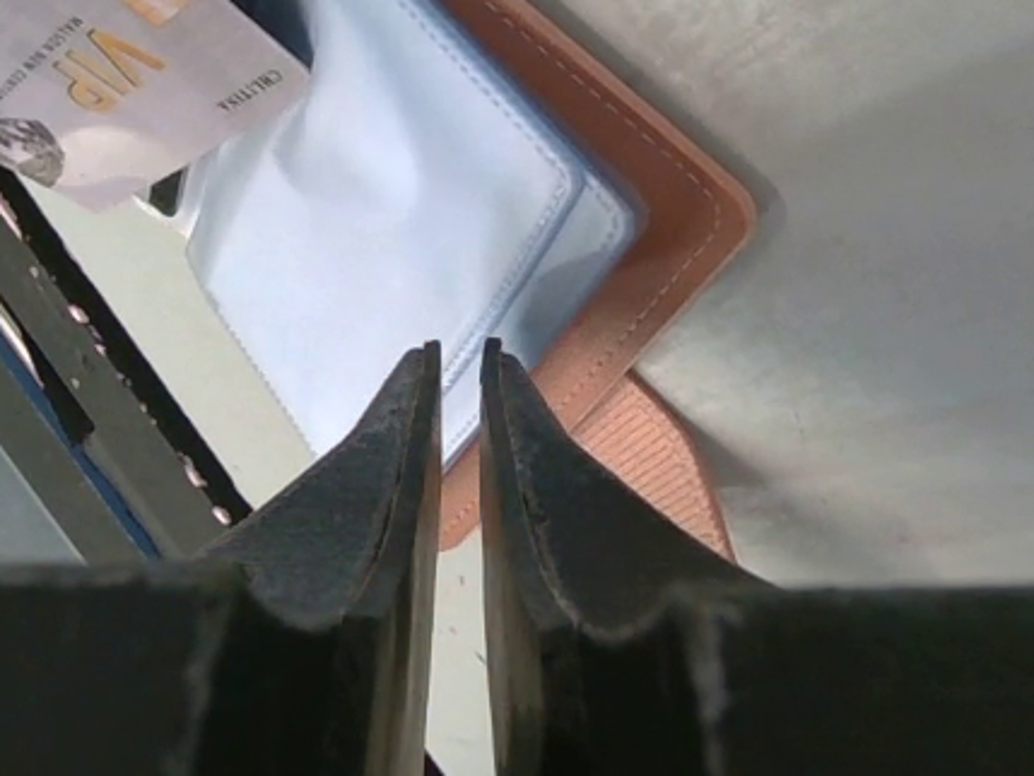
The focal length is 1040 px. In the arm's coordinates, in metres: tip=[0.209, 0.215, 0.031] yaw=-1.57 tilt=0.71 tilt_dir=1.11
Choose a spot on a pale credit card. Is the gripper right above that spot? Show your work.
Pale credit card: pixel (116, 68)
Spot straight below the gripper: (543, 296)
Error right in the image ≈ -0.076 m
Error up in the image ≈ 0.024 m
Image right, in the arm's axes = (cos(yaw), sin(yaw)) = (cos(-1.57), sin(-1.57)) = (0.001, -1.000)
Image up, in the arm's axes = (-sin(yaw), cos(yaw)) = (1.000, 0.001)
Move = error right × image right + error up × image up = -0.076 × (0.001, -1.000) + 0.024 × (1.000, 0.001) = (0.024, 0.076) m
New position = tip + move = (0.209, 0.215) + (0.024, 0.076) = (0.233, 0.291) m
Distance to move = √(0.024² + 0.076²) = 0.080 m
Lined up (within 0.02 m)? 0.080 ≥ 0.02, so no
